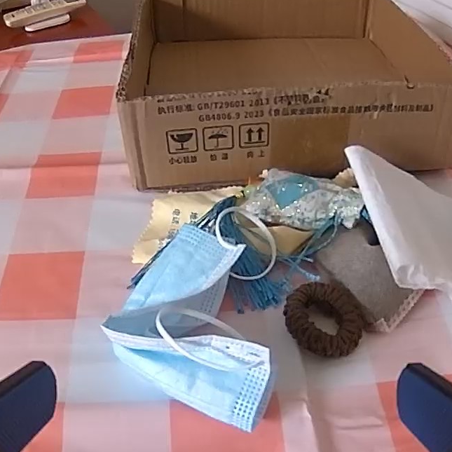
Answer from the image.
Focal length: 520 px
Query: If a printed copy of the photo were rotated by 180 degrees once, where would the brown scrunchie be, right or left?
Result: Left
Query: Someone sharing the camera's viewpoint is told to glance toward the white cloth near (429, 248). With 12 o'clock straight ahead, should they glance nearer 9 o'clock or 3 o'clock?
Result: 3 o'clock
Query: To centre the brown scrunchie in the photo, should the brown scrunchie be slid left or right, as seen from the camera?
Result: Left
